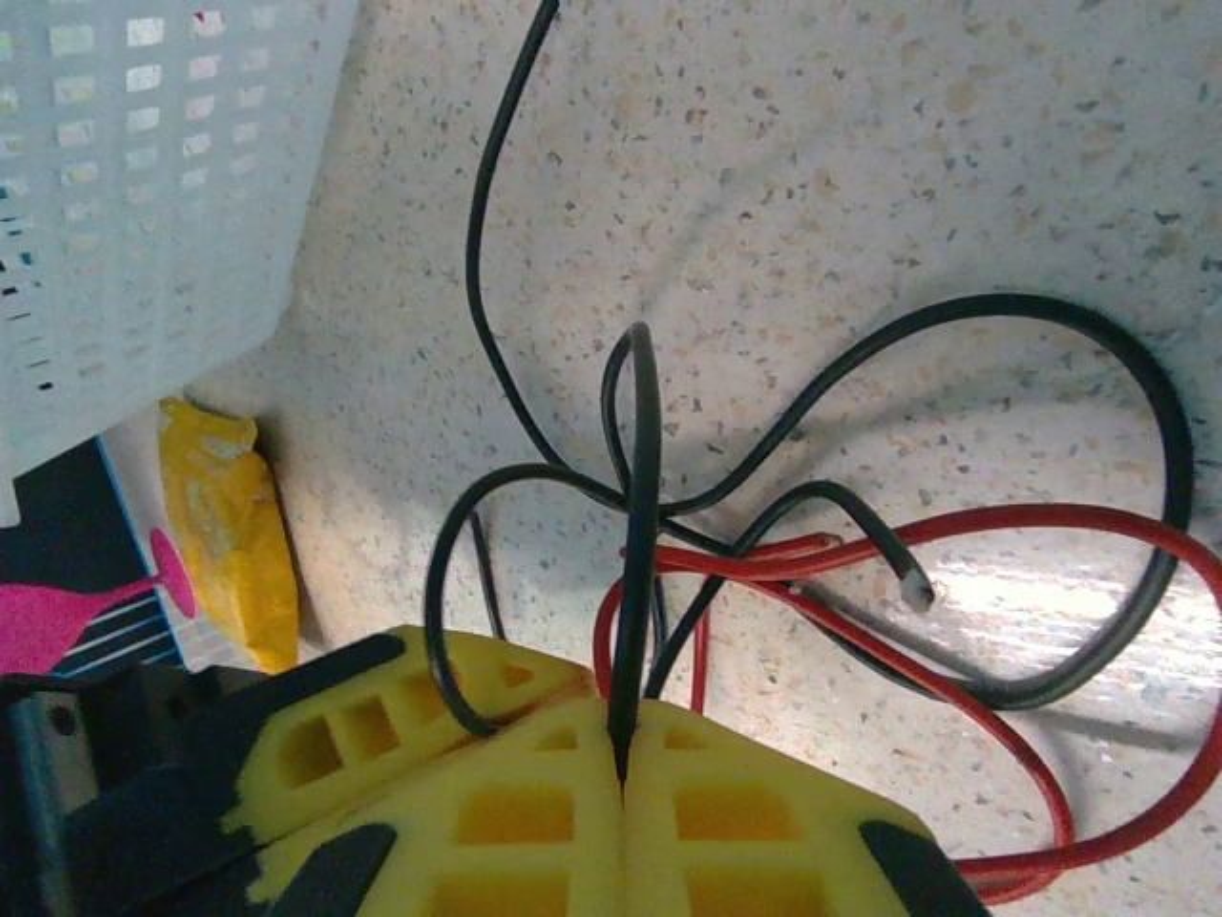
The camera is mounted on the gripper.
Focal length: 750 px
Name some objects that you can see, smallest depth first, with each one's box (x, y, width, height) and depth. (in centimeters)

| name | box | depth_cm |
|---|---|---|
| red cable | [594, 504, 628, 400] | 13.9 |
| red cable | [748, 533, 96, 27] | 14.9 |
| white plastic basket | [0, 0, 357, 523] | 17.0 |
| red cable | [689, 613, 21, 101] | 17.8 |
| yellow packet | [158, 397, 140, 277] | 31.9 |
| pink plastic spoon | [0, 529, 195, 145] | 50.2 |

